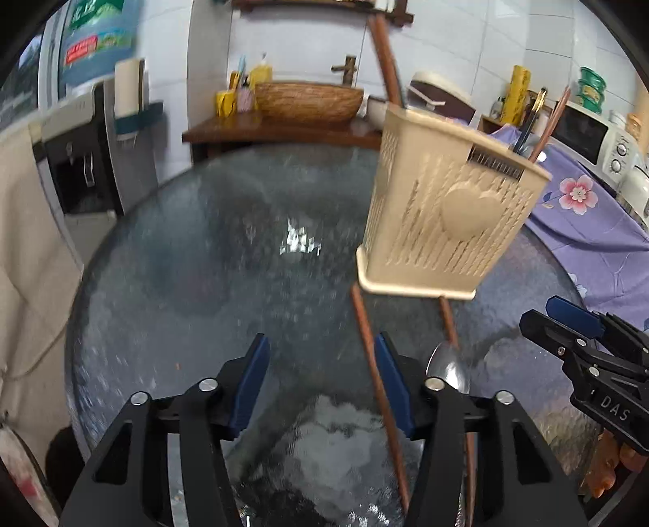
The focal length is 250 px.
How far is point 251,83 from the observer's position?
79.2 cm

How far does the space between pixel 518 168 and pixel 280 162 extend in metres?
0.402

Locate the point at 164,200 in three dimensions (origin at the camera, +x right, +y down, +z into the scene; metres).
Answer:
(-0.241, -0.108, 0.308)

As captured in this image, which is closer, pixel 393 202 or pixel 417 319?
pixel 393 202

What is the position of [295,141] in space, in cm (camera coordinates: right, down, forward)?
(-8.4, -38.8, 66.1)

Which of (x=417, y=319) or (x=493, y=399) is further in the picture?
(x=417, y=319)

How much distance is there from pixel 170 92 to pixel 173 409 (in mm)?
917

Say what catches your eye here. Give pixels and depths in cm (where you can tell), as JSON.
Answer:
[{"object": "microwave", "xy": [596, 134]}, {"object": "woven basin", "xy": [308, 101], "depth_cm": 60.8}, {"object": "water dispenser", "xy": [89, 134]}, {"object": "metal spoon", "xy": [448, 371], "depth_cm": 15.2}]

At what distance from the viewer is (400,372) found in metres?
0.085

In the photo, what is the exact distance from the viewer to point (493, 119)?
870mm

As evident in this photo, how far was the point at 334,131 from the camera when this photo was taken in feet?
2.184

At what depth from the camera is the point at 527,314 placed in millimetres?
116

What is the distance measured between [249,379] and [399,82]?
0.214 meters

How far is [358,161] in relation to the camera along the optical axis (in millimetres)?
488

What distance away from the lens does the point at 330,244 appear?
0.273 m

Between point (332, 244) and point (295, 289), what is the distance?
0.253 ft

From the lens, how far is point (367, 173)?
0.441 meters

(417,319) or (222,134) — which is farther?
(222,134)
